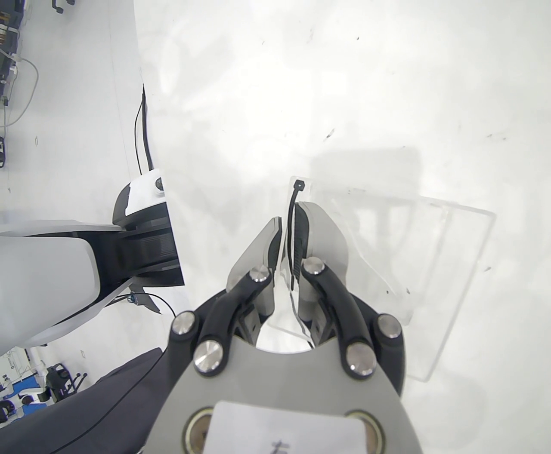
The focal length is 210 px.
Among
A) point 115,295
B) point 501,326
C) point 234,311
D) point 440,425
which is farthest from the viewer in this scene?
point 115,295

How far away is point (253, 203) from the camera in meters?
0.181

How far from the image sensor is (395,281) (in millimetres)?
142

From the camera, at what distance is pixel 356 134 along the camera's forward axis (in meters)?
0.140

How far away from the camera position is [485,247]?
0.118 m

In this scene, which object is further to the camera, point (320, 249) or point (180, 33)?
point (180, 33)

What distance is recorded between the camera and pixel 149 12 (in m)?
0.205

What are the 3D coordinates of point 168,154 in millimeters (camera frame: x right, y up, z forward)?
(-124, 70, 217)

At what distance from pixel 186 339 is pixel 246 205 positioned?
0.129 meters

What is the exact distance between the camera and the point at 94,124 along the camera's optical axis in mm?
1484

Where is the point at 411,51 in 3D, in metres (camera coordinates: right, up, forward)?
(0.078, 0.102, 0.121)

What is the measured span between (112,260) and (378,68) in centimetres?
82.6

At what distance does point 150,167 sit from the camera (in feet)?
4.147

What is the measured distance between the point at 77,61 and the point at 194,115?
2456 mm

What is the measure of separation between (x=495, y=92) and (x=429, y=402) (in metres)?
0.209

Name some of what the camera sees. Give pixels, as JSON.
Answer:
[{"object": "clear plastic plate", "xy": [409, 258]}, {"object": "black zip tie", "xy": [290, 224]}]

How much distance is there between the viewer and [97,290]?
1.322ft

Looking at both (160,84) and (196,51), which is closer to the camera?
(196,51)
